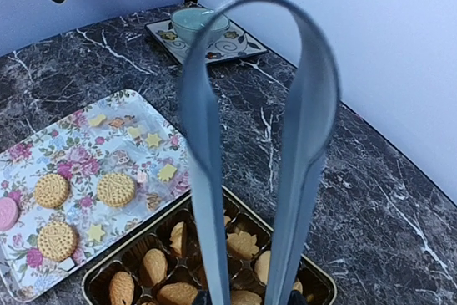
if the gripper stays where it is, does the golden cookie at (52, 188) have to go left to line up with it? Reply YES or NO. NO
Is a rightward move of the pale biscuit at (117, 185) required to bring it in line with the stationary gripper? Reply YES or NO. YES
